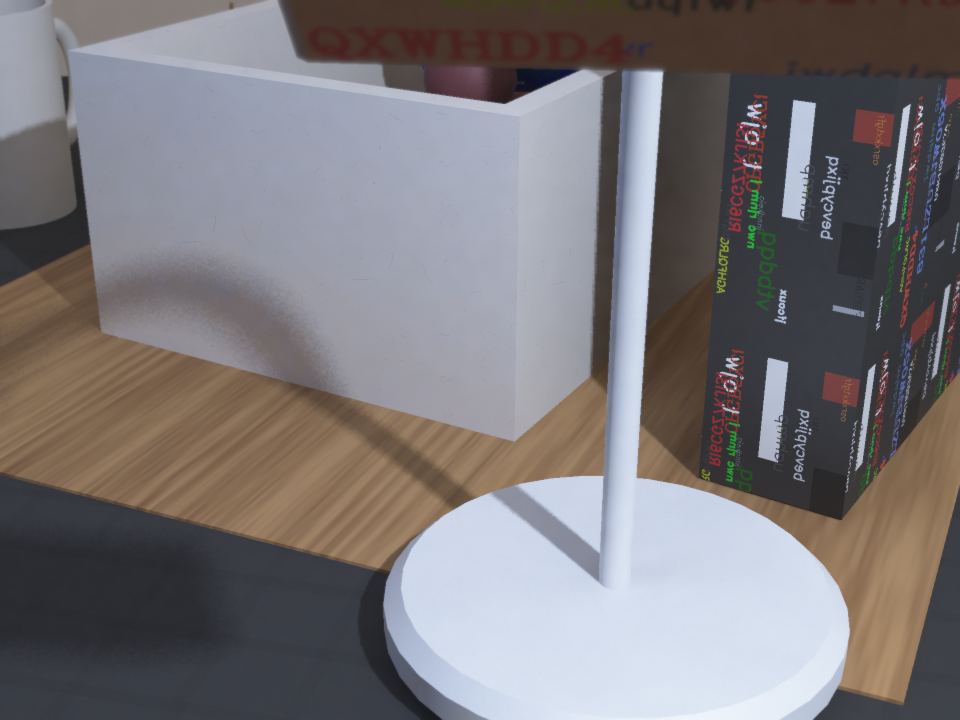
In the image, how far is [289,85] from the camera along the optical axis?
0.496 meters

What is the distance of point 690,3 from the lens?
150 mm

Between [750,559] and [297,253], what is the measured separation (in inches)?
8.44

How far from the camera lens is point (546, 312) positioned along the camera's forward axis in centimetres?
50.5

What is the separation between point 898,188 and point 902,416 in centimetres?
10.5

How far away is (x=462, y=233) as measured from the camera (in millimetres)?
482

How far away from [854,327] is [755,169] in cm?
5.7

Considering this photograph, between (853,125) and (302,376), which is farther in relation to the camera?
(302,376)

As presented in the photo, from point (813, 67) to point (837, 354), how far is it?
11.21 inches

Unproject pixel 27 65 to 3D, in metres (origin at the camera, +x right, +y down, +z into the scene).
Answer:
(-0.226, -0.147, 0.693)

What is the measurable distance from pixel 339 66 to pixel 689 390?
26.0cm

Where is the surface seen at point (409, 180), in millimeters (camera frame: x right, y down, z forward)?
(-25, -63, 485)

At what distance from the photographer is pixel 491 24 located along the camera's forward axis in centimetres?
15.7

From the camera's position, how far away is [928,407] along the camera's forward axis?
52.4 cm

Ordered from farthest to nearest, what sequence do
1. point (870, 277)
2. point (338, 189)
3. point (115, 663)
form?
point (338, 189) → point (870, 277) → point (115, 663)

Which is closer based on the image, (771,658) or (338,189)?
(771,658)

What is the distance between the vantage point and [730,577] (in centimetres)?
39.1

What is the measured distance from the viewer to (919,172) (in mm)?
435

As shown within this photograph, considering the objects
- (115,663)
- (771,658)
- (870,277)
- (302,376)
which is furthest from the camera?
(302,376)

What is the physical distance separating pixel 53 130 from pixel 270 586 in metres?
0.384

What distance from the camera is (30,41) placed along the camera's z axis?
0.691 m

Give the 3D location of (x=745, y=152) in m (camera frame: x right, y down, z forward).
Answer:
(0.082, -0.064, 0.427)
